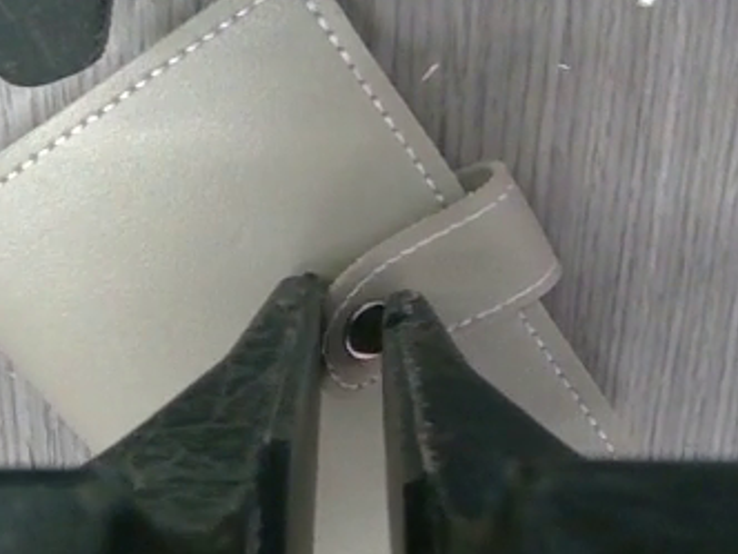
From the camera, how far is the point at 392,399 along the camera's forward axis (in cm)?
11.5

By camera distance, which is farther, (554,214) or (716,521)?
(554,214)

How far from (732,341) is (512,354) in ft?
0.14

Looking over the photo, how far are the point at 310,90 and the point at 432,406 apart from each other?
68 millimetres

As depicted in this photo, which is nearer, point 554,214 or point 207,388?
point 207,388

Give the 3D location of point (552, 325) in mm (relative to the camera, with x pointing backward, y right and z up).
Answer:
(-163, 31, -8)

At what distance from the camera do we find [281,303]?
0.14m

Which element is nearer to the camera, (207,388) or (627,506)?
(627,506)

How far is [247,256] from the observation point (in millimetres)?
157

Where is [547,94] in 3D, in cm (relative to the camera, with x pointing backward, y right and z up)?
(-15.6, 2.9, 3.0)

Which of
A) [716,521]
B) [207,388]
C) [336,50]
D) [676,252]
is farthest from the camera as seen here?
[676,252]

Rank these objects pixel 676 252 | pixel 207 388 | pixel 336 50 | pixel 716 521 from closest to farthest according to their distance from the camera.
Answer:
pixel 716 521 → pixel 207 388 → pixel 336 50 → pixel 676 252

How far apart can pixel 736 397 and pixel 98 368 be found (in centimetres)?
11.5

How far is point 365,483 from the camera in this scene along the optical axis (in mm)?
173

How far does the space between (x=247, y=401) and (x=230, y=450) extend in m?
0.01

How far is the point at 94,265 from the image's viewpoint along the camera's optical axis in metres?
0.16

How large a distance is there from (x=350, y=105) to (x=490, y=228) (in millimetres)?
29

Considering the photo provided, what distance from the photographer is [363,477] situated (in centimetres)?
17.2

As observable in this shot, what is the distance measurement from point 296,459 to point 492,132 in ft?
0.25

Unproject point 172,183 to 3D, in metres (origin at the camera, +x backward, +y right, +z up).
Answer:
(-0.152, -0.031, 0.015)

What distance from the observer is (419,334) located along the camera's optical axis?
0.395 ft

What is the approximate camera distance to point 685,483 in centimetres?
3.5

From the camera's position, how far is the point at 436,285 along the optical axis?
0.492ft
